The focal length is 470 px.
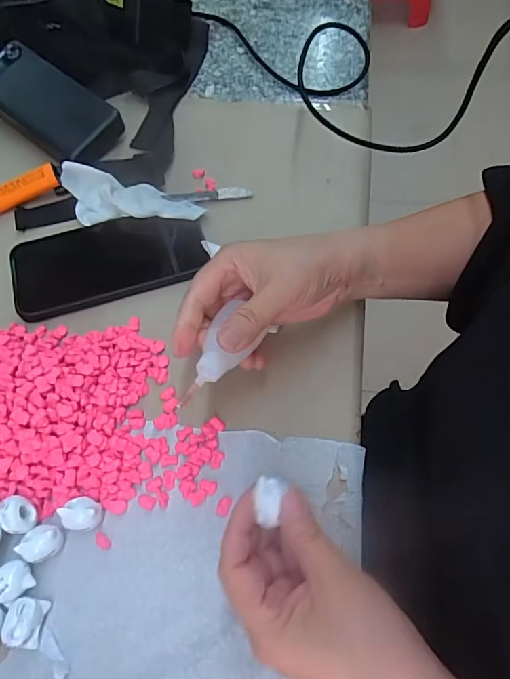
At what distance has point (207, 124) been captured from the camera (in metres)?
0.480

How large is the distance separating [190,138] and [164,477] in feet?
1.087

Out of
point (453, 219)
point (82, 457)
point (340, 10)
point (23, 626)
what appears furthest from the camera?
point (340, 10)

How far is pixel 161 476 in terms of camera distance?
318 mm

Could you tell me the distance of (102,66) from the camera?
48.9 cm

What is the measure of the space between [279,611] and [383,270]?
22.7 centimetres

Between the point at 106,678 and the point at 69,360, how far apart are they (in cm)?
20.1

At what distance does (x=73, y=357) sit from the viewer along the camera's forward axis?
34.1 cm

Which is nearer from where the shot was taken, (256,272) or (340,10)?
(256,272)

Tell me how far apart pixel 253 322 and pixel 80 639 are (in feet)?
0.711

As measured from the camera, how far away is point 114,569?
0.966 ft

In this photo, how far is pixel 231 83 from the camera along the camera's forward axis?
0.512 meters

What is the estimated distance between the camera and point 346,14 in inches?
22.21

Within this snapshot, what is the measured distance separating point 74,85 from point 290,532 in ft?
1.533

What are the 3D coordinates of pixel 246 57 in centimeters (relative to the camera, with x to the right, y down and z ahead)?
(-1.0, -31.8, 53.1)

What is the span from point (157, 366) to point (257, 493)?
0.138 m

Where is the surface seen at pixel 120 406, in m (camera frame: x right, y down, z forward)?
(-0.097, 0.049, 0.336)

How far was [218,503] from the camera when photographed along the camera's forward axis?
308mm

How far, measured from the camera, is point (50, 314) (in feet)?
1.242

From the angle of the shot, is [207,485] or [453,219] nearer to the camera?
[207,485]

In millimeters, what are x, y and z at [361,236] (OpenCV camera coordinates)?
(74, -71, 324)

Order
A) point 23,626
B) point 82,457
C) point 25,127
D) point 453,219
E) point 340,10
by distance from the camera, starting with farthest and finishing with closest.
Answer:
point 340,10 > point 25,127 > point 453,219 > point 82,457 > point 23,626

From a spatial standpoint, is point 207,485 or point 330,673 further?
point 207,485
